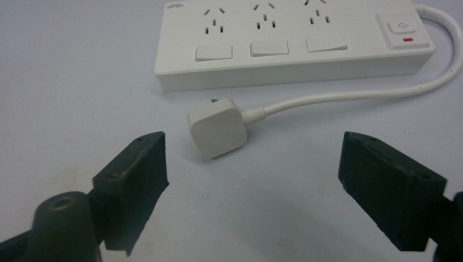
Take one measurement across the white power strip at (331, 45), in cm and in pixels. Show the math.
Actual span ~ 21.0 cm
Edges: (158, 45), (432, 45)
Span in the image = 432 - 158 = 274 px
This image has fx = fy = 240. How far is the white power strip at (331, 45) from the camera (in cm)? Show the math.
Distance from the camera = focal length * actual span / span in the image = 240 * 21.0 / 274 = 18.4 cm
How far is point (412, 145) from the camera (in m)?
0.17
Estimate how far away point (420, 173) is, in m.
0.07
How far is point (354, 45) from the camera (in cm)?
17.9
